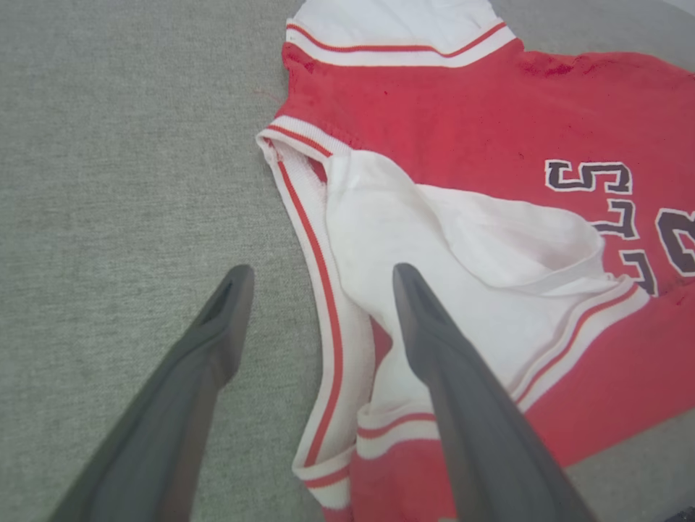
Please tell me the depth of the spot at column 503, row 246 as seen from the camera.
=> 17.3cm
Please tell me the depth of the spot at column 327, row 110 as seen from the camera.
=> 18.4cm
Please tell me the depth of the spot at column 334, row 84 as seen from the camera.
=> 20.1cm
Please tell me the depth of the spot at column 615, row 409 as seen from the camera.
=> 16.1cm
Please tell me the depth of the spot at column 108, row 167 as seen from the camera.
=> 15.7cm
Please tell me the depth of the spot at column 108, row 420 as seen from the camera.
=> 12.5cm
